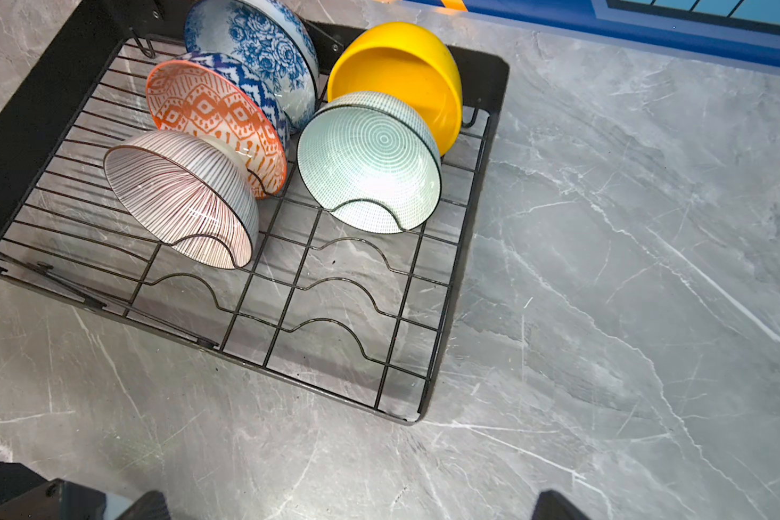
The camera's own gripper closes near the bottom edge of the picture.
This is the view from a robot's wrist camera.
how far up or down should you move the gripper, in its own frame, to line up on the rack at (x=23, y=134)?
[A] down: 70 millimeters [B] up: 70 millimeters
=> [B]
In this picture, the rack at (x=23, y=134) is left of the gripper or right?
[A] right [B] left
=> [B]
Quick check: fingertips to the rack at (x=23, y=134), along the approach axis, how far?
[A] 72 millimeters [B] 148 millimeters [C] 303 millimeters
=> [C]
